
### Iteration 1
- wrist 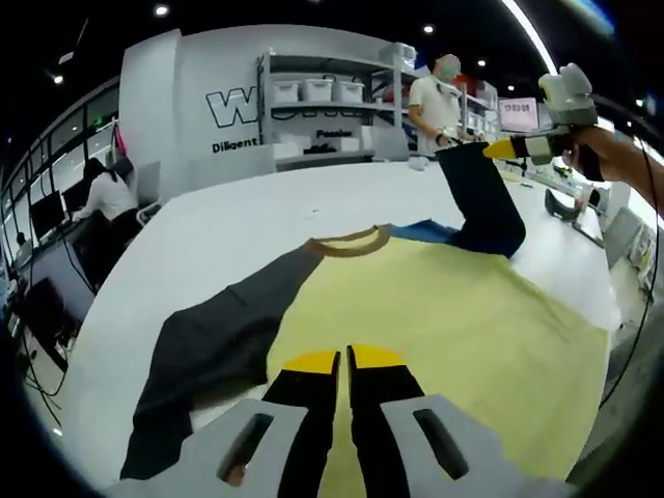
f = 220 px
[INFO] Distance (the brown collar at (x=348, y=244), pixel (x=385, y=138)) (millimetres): 2233

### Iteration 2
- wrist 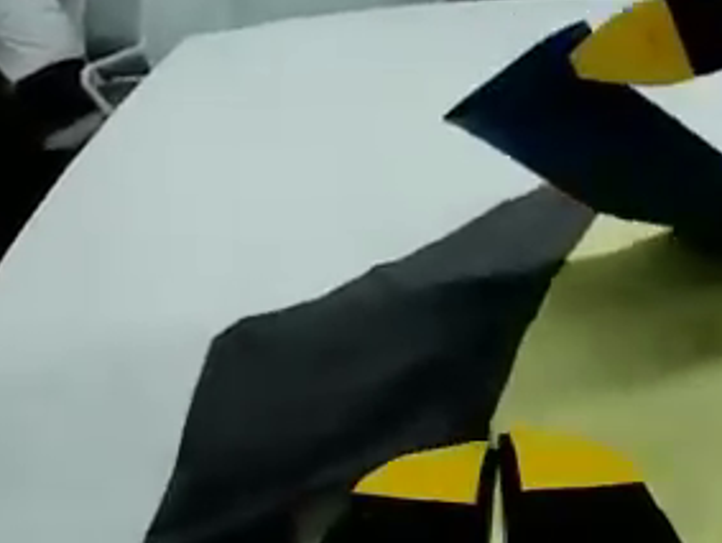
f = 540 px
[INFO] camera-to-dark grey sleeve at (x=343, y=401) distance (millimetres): 216
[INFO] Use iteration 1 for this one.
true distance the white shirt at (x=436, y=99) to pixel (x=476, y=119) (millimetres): 2919
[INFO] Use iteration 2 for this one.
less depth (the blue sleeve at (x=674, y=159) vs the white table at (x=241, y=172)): blue sleeve
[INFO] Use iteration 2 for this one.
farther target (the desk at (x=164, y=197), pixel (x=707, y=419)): desk at (x=164, y=197)
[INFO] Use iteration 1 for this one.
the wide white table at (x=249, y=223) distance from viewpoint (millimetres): 426
